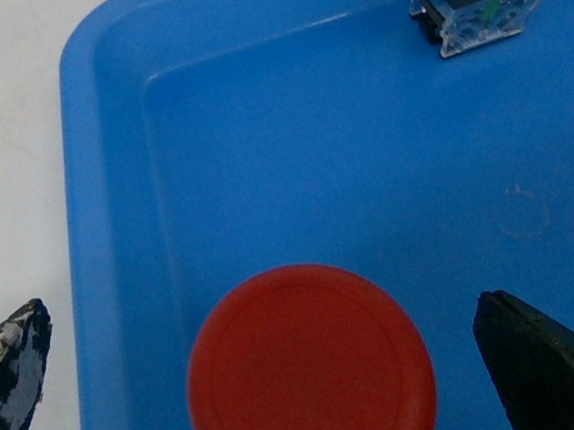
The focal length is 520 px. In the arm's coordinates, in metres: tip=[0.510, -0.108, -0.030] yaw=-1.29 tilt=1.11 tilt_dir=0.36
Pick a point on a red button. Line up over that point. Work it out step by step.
Red button: at (312, 383)
Spot straight below the gripper: (264, 317)
Gap right in the image ≈ 0.008 m
Gap up in the image ≈ -0.016 m
Image right, in the arm's axes = (cos(yaw), sin(yaw)) = (cos(-1.29), sin(-1.29)) = (0.277, -0.961)
Image up, in the arm's axes = (-sin(yaw), cos(yaw)) = (0.961, 0.277)
Move = gap right × image right + gap up × image up = 0.008 × (0.277, -0.961) + (-0.016) × (0.961, 0.277) = (-0.013, -0.012) m
Target = tip + move = (0.510, -0.108) + (-0.013, -0.012) = (0.497, -0.120) m
Length of the move = √((-0.013)² + (-0.012)²) = 0.018 m
Lined up before the move (within 0.02 m)? 0.018 < 0.02, so yes
